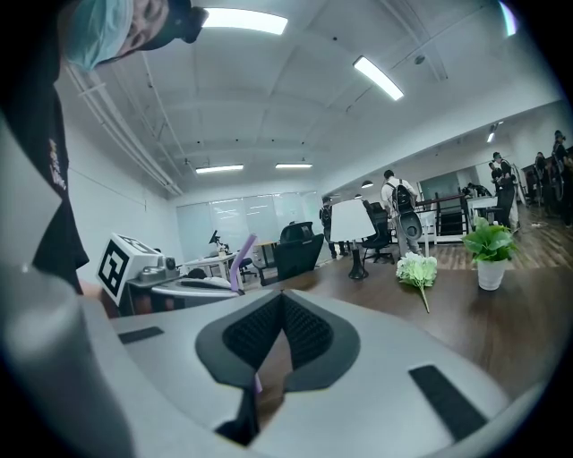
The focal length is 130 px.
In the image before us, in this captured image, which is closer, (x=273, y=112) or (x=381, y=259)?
(x=381, y=259)

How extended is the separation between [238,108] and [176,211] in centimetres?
346.7

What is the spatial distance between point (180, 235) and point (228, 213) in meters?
1.705

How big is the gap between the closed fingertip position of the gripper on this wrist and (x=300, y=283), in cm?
64.9

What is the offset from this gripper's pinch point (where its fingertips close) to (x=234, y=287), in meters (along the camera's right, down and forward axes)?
(-0.058, 0.024, 0.047)

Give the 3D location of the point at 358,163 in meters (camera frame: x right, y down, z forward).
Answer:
(2.192, -1.900, 3.616)

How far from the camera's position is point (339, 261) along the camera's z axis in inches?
35.30

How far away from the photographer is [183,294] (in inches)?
4.49

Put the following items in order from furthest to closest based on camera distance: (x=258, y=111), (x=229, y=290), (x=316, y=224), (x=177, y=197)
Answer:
(x=316, y=224) > (x=177, y=197) > (x=258, y=111) > (x=229, y=290)

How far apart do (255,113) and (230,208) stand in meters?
2.866

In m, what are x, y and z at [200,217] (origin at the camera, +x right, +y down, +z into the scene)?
(-2.695, -0.252, 3.872)

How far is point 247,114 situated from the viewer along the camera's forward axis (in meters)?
2.537

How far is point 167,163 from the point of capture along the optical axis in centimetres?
291.9

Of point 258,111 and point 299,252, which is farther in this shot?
point 258,111

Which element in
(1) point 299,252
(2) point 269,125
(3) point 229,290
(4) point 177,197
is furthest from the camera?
(4) point 177,197

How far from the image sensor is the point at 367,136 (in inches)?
120.05

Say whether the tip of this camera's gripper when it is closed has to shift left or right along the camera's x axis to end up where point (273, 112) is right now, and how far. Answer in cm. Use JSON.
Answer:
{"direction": "left", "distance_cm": 29.3}

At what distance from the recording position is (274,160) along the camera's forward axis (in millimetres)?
4632

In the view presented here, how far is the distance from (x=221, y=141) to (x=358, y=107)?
12.275 feet

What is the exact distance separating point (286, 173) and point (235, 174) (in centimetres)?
188.2

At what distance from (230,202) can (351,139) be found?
4351 millimetres

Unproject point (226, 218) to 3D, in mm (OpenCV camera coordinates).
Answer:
(-1907, -228, 4149)

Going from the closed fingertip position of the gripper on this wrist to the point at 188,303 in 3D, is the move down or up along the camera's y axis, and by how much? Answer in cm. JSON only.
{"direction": "down", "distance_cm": 2.9}

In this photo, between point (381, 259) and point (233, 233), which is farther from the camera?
point (233, 233)

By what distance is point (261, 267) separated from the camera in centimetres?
133.5

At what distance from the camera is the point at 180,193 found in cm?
355.1

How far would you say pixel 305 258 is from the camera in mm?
1177
